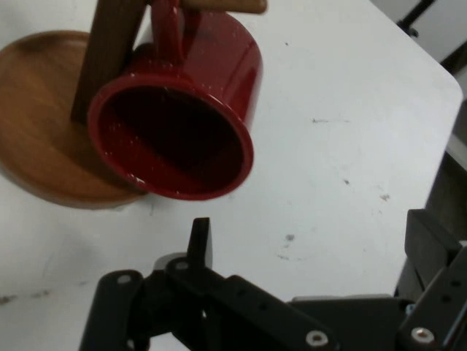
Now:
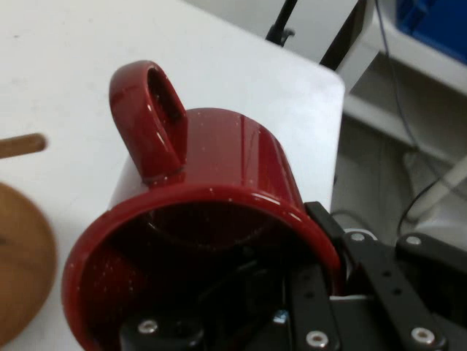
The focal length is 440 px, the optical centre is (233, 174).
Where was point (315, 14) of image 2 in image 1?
[437, 28]
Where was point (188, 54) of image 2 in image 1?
[327, 17]
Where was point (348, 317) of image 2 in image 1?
on the gripper
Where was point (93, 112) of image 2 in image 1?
hidden
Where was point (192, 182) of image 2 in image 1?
moved
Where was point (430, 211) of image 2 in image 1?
out of view
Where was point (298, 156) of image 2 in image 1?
[407, 144]
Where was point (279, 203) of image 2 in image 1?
moved
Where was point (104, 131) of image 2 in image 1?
hidden
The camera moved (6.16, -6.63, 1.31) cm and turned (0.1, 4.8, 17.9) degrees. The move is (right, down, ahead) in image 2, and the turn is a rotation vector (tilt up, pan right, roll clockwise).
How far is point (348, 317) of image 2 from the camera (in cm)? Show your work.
In image 1: it moves with the camera, so can't triangulate
Depth by eye: about 10.8 cm
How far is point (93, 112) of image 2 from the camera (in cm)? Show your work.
In image 1: hidden, so can't triangulate
Depth by eye: about 45.0 cm
